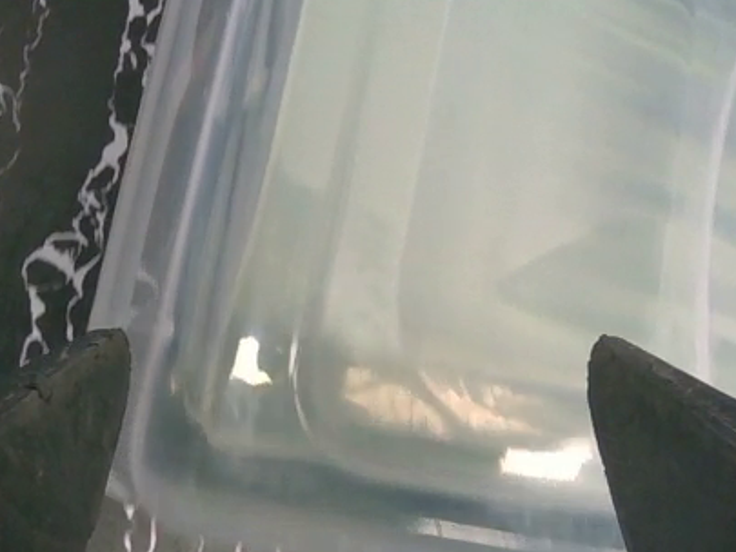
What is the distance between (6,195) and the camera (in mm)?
329

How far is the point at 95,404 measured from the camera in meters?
0.13

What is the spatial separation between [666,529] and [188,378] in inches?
3.84

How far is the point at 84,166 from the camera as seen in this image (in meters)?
0.34

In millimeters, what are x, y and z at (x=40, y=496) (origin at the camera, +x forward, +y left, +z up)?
(110, 46, -31)

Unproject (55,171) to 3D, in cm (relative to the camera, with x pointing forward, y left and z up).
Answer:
(33.5, 13.4, 4.5)

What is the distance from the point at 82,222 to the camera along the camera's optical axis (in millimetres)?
338

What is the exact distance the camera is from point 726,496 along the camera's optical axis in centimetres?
9.2

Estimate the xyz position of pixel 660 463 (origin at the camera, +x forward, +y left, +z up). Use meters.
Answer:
(0.113, -0.042, -0.027)

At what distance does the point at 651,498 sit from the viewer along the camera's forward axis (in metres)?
0.12

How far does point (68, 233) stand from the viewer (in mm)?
336

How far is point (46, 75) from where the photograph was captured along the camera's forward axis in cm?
33.6

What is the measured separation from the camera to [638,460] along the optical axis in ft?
0.40
